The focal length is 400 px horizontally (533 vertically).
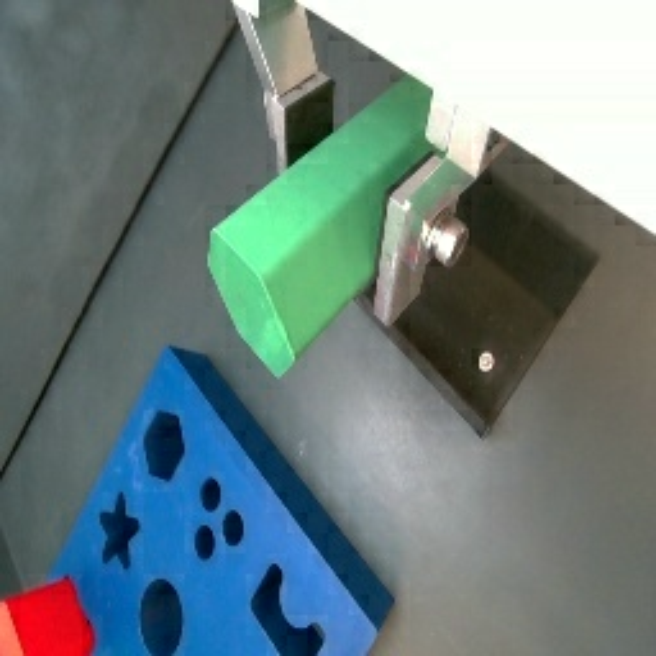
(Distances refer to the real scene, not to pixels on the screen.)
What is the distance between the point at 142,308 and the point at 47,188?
0.420 ft

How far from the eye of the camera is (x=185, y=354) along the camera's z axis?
13.61 inches

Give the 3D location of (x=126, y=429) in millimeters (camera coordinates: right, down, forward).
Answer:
(-164, 63, 338)

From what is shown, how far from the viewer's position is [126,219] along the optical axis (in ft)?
1.408

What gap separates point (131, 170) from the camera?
41.7cm

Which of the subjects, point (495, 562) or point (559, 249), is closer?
point (559, 249)

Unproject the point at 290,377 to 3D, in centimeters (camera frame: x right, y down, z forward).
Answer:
(-2.5, 3.0, 34.1)

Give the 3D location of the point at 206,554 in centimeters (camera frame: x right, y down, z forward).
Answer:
(-8.6, 12.7, 30.2)

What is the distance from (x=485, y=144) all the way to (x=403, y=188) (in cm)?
2.6

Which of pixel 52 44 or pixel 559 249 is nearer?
pixel 559 249

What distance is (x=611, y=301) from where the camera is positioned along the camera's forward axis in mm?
260

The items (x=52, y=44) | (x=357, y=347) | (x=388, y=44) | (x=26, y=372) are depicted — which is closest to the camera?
(x=388, y=44)

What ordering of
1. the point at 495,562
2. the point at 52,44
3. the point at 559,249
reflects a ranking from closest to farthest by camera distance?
the point at 559,249
the point at 495,562
the point at 52,44

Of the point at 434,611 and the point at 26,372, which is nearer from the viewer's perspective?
the point at 434,611

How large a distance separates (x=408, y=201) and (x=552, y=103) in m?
0.051

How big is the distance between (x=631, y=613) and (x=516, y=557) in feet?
0.205

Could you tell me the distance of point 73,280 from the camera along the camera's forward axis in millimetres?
430

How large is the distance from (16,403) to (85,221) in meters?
0.177

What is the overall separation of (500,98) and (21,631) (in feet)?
1.275

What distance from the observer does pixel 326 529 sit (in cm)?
29.5

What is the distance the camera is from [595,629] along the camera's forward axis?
242 millimetres

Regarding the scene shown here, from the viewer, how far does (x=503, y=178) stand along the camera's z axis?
295mm

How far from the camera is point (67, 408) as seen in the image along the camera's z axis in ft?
1.444
